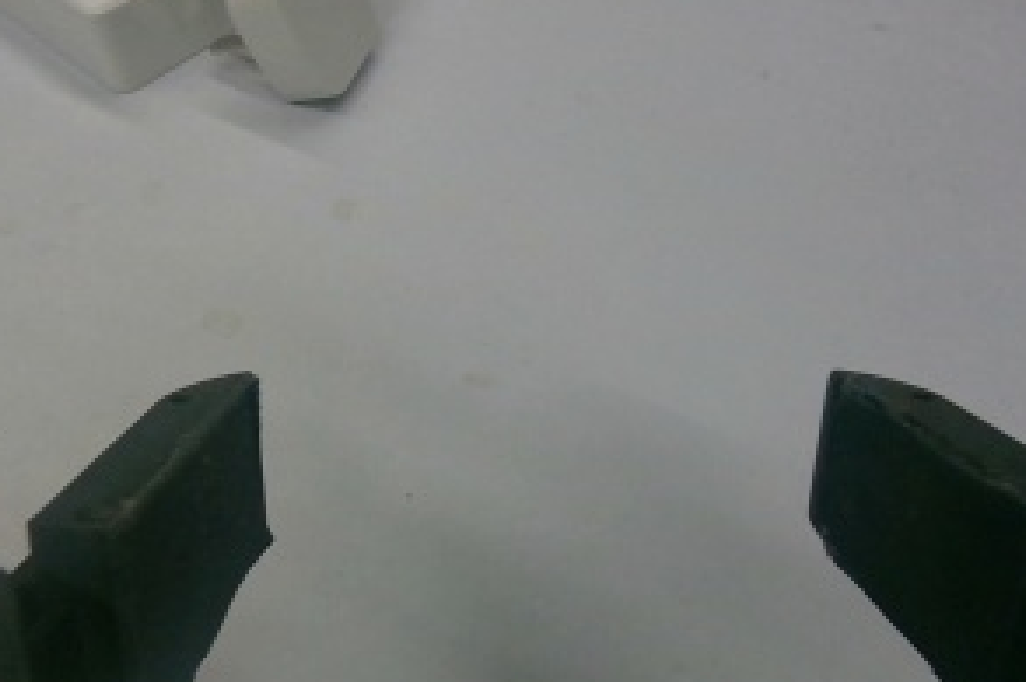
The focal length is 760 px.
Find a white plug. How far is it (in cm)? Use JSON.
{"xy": [127, 12], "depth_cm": 19.2}
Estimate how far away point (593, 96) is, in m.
0.217
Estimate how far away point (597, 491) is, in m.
0.154
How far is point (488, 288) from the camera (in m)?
0.179
